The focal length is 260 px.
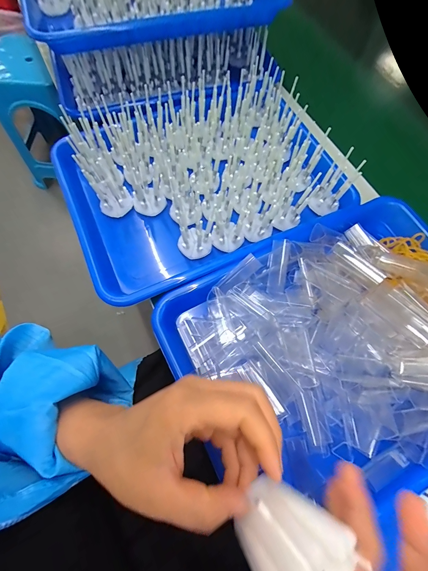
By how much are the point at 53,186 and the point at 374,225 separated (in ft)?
4.839

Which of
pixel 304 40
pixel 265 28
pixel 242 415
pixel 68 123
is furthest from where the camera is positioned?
pixel 304 40

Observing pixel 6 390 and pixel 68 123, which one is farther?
pixel 68 123

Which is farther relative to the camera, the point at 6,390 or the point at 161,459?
the point at 6,390

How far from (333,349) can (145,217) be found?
256 mm

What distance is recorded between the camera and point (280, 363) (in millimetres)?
244

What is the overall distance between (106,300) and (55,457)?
13.0 cm

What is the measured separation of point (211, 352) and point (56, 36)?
37.9cm

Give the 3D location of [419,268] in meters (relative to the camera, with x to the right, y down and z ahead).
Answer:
(0.215, -0.017, 0.276)

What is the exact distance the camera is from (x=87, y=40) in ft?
0.990

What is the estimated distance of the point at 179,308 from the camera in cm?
28.0

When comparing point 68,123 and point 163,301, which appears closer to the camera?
point 163,301

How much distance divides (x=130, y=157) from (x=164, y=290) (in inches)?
7.22

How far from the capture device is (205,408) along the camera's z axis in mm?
149

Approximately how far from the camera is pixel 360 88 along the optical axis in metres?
1.228

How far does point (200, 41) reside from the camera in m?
0.362

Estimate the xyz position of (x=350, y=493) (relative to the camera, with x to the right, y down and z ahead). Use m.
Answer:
(0.086, 0.132, 0.167)

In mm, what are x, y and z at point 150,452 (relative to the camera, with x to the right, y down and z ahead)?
(-36, 95, 151)

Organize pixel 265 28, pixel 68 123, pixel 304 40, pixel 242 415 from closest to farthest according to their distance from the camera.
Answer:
pixel 242 415, pixel 68 123, pixel 265 28, pixel 304 40

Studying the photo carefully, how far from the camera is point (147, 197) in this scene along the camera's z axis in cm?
32.9

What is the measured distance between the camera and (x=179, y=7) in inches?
13.00

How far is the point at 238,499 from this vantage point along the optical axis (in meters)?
0.153

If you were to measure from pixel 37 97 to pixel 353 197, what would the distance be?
3.998ft
